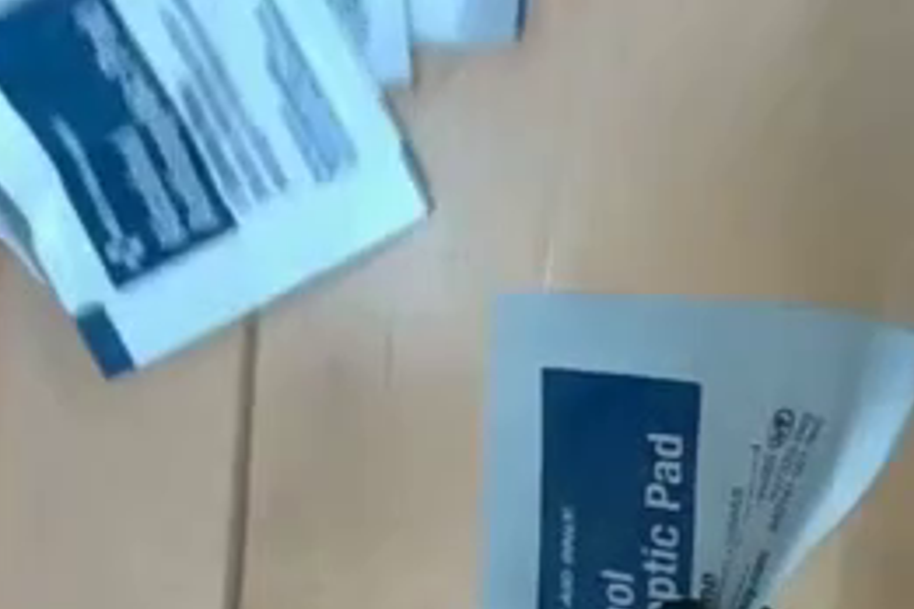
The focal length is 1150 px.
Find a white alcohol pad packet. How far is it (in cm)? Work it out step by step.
Position in the image: (134, 68)
Opposite edges: (15, 199), (335, 18)
Apparent span = sqrt((335 - 15)^2 + (199 - 18)^2) = 368 px
Actual span ≈ 4.7 cm
Depth = focal length * actual span / apparent span = 1150 * 4.7 / 368 = 14.7 cm
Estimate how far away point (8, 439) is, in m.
0.16
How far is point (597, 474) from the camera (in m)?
0.11
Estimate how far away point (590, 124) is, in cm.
15.3
